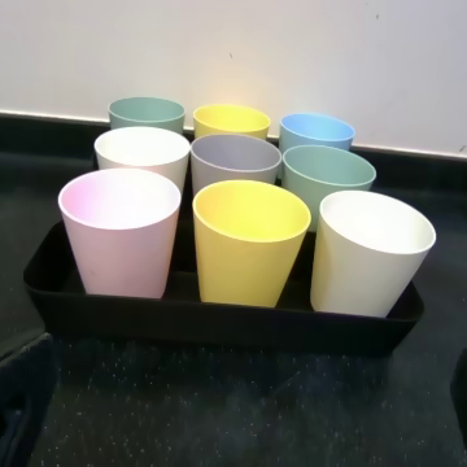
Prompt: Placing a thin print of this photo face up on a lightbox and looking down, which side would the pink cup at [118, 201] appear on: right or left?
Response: left

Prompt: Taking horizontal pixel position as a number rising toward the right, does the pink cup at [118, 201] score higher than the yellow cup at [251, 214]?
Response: no

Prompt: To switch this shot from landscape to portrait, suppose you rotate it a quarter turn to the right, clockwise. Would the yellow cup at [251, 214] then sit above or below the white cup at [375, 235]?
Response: above

